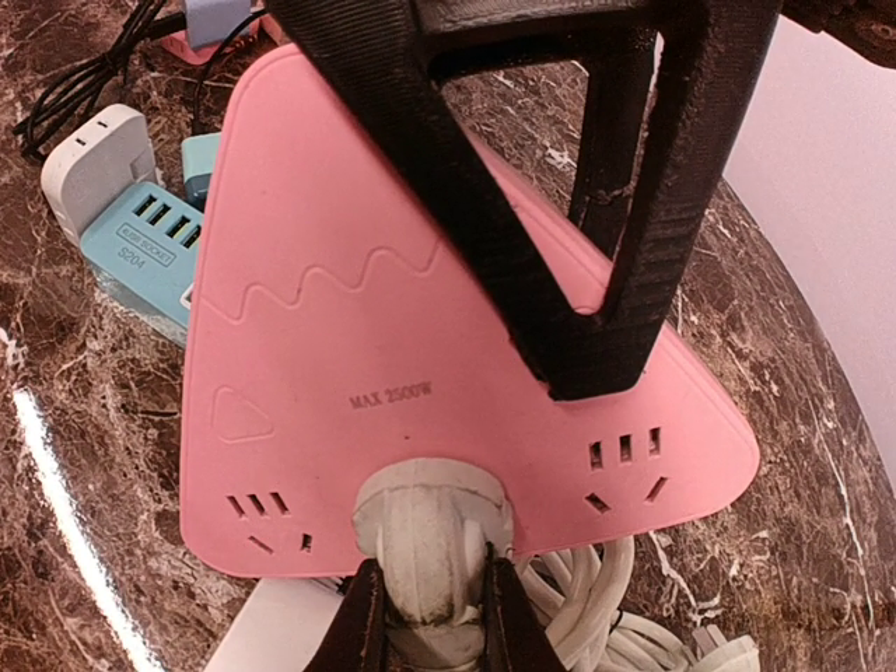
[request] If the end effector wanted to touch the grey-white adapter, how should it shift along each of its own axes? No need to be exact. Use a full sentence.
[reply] Reaching the grey-white adapter means the fingers travel 6 inches to the left, 3 inches up and 5 inches forward.
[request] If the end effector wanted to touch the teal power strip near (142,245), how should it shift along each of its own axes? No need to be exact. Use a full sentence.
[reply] Reaching the teal power strip near (142,245) means the fingers travel 5 inches to the left, 2 inches up and 5 inches forward.
